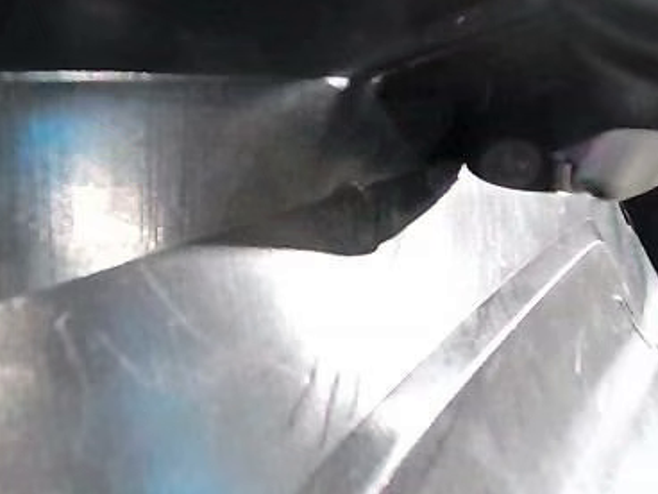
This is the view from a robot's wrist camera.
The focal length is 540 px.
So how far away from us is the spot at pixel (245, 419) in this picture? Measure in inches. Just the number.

3.2

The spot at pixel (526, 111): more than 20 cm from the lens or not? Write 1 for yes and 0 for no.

0

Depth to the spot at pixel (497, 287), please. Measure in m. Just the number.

0.142

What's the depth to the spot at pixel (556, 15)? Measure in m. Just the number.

0.077

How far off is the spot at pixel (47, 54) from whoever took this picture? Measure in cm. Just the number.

6.6

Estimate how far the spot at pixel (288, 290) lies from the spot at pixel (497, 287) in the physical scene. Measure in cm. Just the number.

7.0

